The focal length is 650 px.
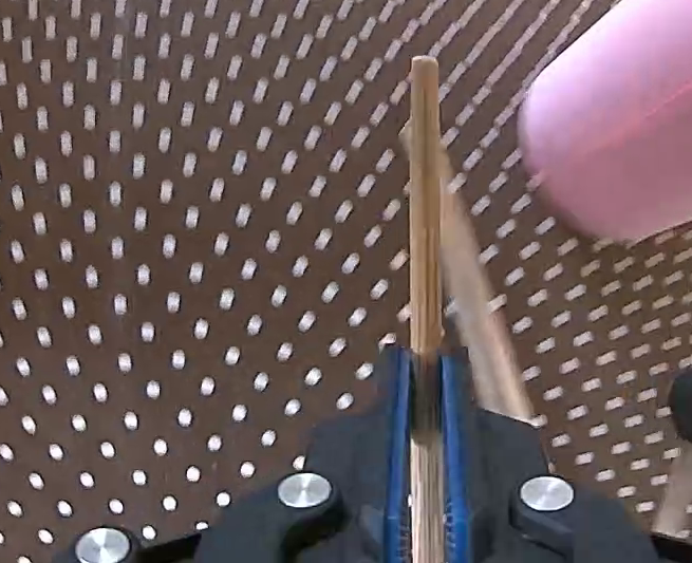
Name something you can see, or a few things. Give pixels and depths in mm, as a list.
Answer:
- round white table (88, 292): 208 mm
- pink cup (644, 111): 171 mm
- brown dotted mat (169, 143): 217 mm

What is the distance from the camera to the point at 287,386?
218 mm

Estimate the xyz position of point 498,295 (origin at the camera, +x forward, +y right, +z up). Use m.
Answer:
(0.226, 0.053, -0.005)

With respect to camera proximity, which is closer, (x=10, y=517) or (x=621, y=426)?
(x=10, y=517)

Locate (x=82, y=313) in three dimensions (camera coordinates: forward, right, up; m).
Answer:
(0.207, -0.088, -0.012)

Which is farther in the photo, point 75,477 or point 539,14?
point 539,14

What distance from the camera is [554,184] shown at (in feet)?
0.75

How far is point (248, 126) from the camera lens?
0.22 metres

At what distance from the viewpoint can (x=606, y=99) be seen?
185mm

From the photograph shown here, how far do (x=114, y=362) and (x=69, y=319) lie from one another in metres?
0.02

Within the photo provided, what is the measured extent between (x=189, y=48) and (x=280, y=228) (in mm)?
71

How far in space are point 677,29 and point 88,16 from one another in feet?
0.62

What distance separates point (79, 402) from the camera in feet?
0.66

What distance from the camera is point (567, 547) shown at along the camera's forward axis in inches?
2.68

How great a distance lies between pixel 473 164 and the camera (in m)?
0.23

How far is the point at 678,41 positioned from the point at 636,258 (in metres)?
0.10

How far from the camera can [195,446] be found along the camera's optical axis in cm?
20.7
